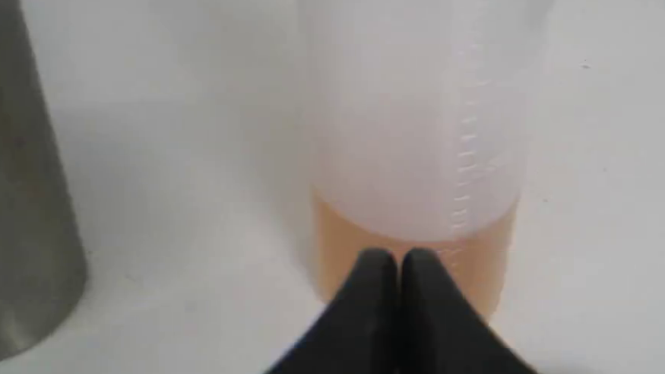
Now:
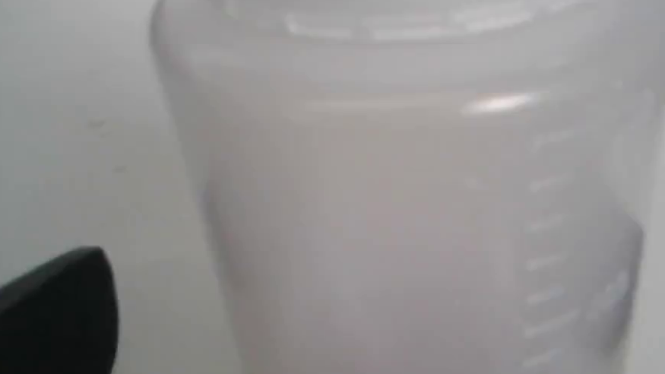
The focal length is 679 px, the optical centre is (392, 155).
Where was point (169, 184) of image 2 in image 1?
[226, 38]
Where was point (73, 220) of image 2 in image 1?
[152, 55]
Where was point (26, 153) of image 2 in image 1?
[110, 0]
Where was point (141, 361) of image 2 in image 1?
[208, 155]
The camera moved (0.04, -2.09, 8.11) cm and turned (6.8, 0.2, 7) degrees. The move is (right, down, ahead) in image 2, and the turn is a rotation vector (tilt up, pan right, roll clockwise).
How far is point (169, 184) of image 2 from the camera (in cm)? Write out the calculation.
In image 1: (226, 38)
Lens distortion: small
Corrected for the turn = (226, 38) rotated by (-6.8, -0.2, -7) degrees = (217, 140)
Parallax in x = 217 - 169 = 48 px
Pixels from centre = 217 - 392 = -175 px
Depth = (focal length × move right - pixels from centre × move ahead) / parallax = (679 × 0.04 - (-175) × 8.11) / 48 = (27.16 - (-1419.25)) / 48 = 1446.41 / 48 = 30.1 cm
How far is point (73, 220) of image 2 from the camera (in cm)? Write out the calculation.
In image 1: (152, 55)
Lens distortion: small
Corrected for the turn = (152, 55) rotated by (-6.8, -0.2, -7) degrees = (146, 166)
Parallax in x = 146 - 73 = 73 px
Pixels from centre = 146 - 392 = -246 px
Depth = (focal length × move right - pixels from centre × move ahead) / parallax = (679 × 0.04 - (-246) × 8.11) / 73 = (27.16 - (-1995.06)) / 73 = 2022.22 / 73 = 27.7 cm
